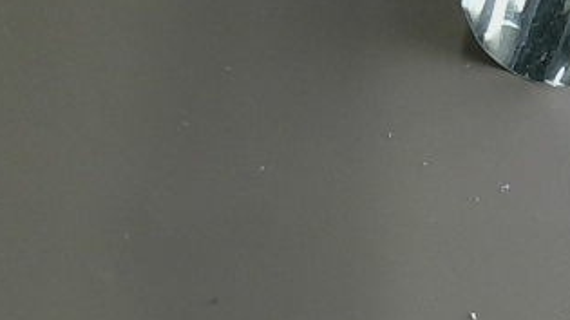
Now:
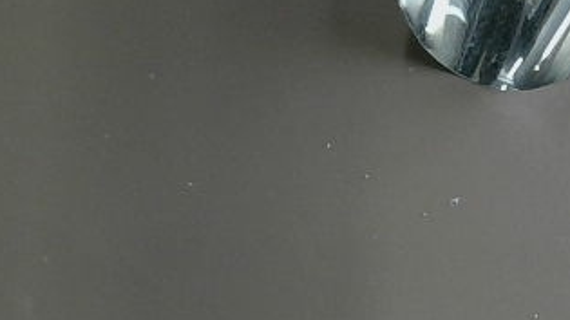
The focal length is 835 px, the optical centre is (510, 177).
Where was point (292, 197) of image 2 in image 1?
[356, 183]
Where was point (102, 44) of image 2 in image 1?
[184, 39]
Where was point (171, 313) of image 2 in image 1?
[243, 288]
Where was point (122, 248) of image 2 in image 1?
[199, 227]
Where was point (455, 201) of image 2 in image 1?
[506, 188]
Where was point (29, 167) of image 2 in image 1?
[115, 151]
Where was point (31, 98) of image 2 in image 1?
[118, 88]
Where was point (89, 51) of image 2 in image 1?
[172, 45]
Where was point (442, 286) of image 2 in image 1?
[493, 267]
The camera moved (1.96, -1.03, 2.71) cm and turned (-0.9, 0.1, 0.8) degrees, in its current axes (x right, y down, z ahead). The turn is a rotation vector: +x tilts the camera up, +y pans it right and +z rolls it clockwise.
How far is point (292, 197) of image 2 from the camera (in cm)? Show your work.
Match in image 1: (356, 183)
Lens distortion: small
Corrected for the turn = (356, 183) rotated by (0.9, -0.1, -0.8) degrees = (355, 172)
Disparity in x = 355 - 292 = 63 px
Pixels from centre = 355 - 510 = -155 px
Depth = (focal length * move right - pixels from centre * move ahead) / disparity = (835 * 1.96 - (-155) * 2.71) / 63 = (1636.6 - (-420.05)) / 63 = 2056.65 / 63 = 32.6 cm
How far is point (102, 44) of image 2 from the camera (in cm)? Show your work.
Match in image 1: (184, 39)
Lens distortion: small
Corrected for the turn = (184, 39) rotated by (0.9, -0.1, -0.8) degrees = (179, 30)
Disparity in x = 179 - 102 = 77 px
Pixels from centre = 179 - 510 = -331 px
Depth = (focal length * move right - pixels from centre * move ahead) / disparity = (835 * 1.96 - (-331) * 2.71) / 77 = (1636.6 - (-897.01)) / 77 = 2533.61 / 77 = 32.9 cm
